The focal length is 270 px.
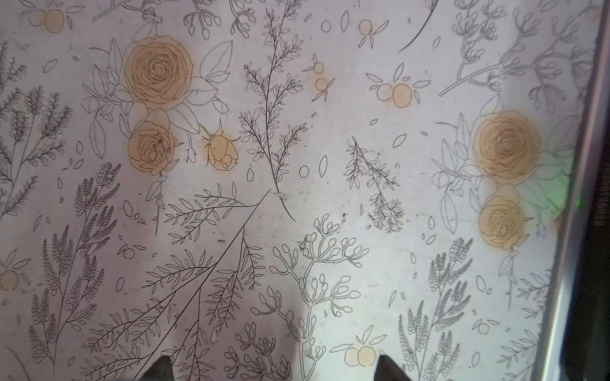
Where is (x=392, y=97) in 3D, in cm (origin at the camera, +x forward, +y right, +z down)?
(16.5, 4.9, -4.9)

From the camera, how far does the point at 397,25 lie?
0.170 meters

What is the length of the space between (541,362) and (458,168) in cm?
11.1

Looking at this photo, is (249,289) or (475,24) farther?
(475,24)

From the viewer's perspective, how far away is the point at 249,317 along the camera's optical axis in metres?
0.140

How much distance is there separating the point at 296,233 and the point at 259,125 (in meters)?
0.061

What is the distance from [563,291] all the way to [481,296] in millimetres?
45

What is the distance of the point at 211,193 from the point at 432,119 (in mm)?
132

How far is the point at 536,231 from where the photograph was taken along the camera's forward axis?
0.165 metres

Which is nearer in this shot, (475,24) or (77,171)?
(77,171)

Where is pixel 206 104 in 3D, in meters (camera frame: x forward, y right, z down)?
(0.151, -0.057, -0.045)

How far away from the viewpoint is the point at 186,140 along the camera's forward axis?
0.484 feet

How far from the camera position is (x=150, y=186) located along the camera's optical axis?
0.142 metres

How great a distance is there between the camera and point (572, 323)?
0.519 ft

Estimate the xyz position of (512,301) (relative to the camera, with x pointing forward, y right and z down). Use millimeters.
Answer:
(159, 116, 59)

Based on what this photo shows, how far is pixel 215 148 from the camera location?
14.9 cm

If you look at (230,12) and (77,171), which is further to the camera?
(230,12)

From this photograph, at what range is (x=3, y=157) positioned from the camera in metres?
0.134

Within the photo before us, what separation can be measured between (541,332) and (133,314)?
22.9cm

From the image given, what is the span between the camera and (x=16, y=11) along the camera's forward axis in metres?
0.145
